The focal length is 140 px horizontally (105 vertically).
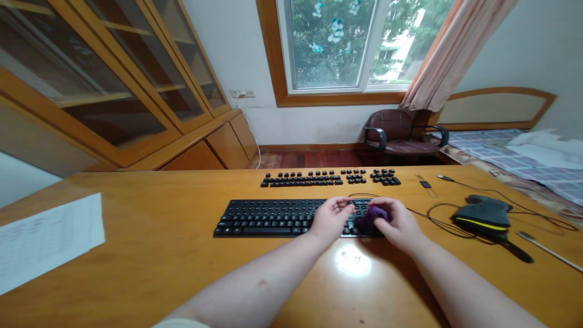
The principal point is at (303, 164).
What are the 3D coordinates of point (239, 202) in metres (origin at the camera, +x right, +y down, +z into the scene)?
(-0.194, 0.154, 0.431)

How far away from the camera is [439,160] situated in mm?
1337

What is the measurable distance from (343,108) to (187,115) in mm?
1681

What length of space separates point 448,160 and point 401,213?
4.704 ft

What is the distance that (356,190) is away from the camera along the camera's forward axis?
46.8 centimetres

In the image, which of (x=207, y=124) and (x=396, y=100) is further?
(x=396, y=100)

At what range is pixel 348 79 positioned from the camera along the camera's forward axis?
576.9 cm

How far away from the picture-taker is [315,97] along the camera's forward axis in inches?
57.72

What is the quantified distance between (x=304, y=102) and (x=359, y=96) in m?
0.567

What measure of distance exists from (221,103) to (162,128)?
0.804 meters

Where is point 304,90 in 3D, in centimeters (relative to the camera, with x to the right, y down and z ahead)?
(1.6, -95.0, 138.0)

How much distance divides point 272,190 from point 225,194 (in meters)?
0.147

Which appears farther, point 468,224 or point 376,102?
point 376,102

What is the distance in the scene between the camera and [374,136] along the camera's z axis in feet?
4.433

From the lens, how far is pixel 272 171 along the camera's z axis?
55.7 cm

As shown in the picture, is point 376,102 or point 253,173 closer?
point 253,173

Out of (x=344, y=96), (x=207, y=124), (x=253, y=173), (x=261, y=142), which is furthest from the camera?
(x=261, y=142)

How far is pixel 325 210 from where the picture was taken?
1.002 ft

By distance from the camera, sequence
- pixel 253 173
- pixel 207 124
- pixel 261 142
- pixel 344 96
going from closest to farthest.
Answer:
pixel 253 173
pixel 207 124
pixel 344 96
pixel 261 142

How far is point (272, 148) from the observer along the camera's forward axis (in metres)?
1.972

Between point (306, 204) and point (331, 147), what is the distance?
64.69 inches

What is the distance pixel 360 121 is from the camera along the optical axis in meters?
1.668

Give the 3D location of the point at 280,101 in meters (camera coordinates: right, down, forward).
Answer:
(-0.234, -0.862, 1.476)
